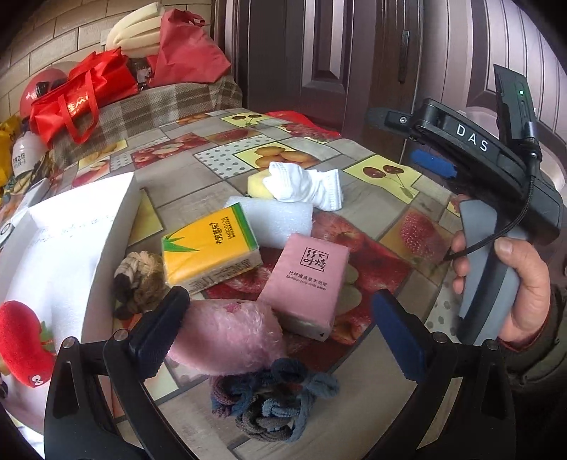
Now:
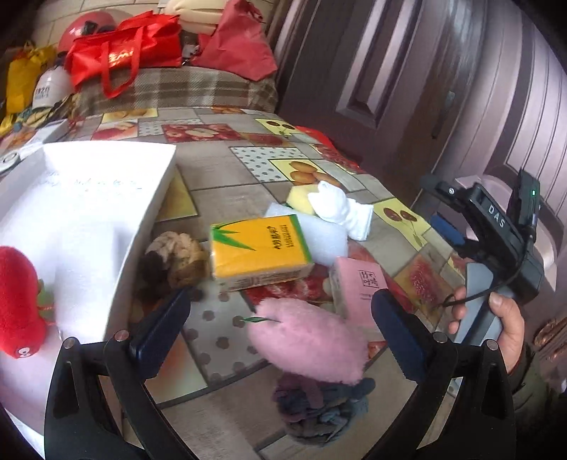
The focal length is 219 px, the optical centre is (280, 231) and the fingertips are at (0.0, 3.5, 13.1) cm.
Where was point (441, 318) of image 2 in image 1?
[446, 275]
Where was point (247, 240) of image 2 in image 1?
[191, 242]
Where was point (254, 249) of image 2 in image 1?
[197, 250]
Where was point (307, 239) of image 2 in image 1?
[252, 226]
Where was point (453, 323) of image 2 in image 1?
[458, 280]
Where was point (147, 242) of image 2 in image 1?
[119, 267]
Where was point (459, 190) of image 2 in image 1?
[412, 116]
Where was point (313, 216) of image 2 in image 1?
[271, 199]
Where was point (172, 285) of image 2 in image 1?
[137, 300]
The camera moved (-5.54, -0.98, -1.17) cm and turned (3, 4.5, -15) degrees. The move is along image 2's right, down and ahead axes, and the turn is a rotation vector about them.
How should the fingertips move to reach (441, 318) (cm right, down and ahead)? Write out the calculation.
In image 1: (446, 275)
Lens distortion: too large to triangulate
Depth ~ 19.8 cm
Right of the camera ~ 19.7 cm
Down from the camera ~ 10.7 cm
Offset = (right, down, depth) - fingertips = (19.7, 10.7, 19.8) - (0.0, 3.5, 13.1) = (19.7, 7.2, 6.7) cm
Is that point where the fingertips would close? no
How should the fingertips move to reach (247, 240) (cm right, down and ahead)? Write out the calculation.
In image 1: (191, 242)
Lens distortion: small
Without the rotation = (191, 242) rotated by (-3, -4.5, 15) degrees = (169, 227)
Parallax in x = 169 - 247 = -78 px
Pixels from centre = 169 - 280 = -111 px
Depth = (focal length * move right - pixels from centre * move ahead) / parallax = (219 * (-5.54) - (-111) * (-1.17)) / (-78) = (-1213.26 - 129.87) / (-78) = -1343.13 / (-78) = 17.2 cm
Right of the camera = (x - centre x) * depth / focal length = (247 - 280) * 17.2 / 219 = -2.6 cm
Down from the camera = (y - centre y) * depth / focal length = (240 - 231) * 17.2 / 219 = 0.7 cm
Offset = (right, down, depth) - fingertips = (-2.6, 0.7, 17.2) - (0.0, 3.5, 13.1) = (-2.6, -2.8, 4.1) cm
Is that point where the fingertips would close? no
